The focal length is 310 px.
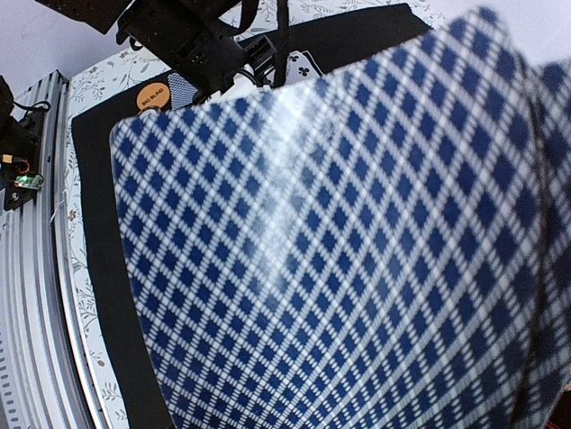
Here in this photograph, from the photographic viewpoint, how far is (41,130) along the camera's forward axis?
37.6cm

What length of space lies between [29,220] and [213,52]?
1.098ft

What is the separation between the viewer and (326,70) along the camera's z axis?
377 mm

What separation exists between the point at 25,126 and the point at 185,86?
0.996 feet

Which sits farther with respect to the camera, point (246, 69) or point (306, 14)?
point (306, 14)

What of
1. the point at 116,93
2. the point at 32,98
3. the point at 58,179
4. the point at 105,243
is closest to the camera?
the point at 105,243

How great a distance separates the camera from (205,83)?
243 mm

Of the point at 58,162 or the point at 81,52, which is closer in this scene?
the point at 58,162

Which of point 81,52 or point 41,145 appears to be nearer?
point 41,145

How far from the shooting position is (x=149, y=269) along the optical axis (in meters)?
0.047

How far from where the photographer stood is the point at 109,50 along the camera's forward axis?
0.489m

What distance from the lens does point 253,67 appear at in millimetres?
246

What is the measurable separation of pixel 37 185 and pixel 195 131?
0.434 metres

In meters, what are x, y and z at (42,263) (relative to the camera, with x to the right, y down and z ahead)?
(-0.296, 0.060, 0.290)

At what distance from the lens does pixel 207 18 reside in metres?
0.195

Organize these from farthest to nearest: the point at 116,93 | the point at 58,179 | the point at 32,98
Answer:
the point at 32,98, the point at 116,93, the point at 58,179

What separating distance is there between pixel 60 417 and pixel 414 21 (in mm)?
757

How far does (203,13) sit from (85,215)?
26.2 centimetres

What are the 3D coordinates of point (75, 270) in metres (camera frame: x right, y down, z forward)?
(-0.236, 0.063, 0.286)

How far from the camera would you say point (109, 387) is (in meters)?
0.234

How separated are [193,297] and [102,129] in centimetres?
40.7

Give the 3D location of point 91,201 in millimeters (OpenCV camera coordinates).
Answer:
(-232, -15, 317)

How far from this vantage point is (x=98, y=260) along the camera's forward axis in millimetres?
287
